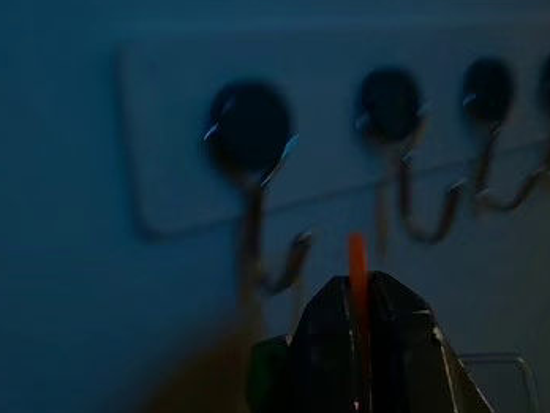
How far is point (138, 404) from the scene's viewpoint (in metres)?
0.120

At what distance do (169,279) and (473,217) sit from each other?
9.6 centimetres

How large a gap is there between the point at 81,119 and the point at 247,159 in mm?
33

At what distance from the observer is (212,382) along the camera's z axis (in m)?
0.129

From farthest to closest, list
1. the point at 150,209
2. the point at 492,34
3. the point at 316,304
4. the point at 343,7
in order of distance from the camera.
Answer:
the point at 492,34, the point at 343,7, the point at 150,209, the point at 316,304

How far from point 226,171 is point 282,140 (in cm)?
1.4

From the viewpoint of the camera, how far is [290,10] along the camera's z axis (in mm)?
129

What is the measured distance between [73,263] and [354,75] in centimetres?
7.3

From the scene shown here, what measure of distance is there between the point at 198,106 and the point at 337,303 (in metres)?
0.047

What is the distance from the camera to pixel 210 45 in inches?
4.65

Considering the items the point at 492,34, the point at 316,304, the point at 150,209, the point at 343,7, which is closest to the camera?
the point at 316,304

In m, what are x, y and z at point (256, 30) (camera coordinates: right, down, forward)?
(-0.003, -0.034, 0.124)

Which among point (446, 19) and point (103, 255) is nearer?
point (103, 255)

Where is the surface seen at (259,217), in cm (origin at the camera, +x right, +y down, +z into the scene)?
(-0.3, 0.2, 13.0)

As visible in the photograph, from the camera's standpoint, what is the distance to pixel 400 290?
0.324ft

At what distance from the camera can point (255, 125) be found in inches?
4.90

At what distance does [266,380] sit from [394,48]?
85mm

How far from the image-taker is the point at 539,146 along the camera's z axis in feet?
0.639

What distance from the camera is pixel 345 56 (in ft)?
0.457

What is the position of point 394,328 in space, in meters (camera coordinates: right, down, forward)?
(0.016, 0.017, 0.085)

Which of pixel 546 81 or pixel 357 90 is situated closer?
pixel 357 90

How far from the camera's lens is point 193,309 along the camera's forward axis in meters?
0.124

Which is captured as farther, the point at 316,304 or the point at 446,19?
the point at 446,19
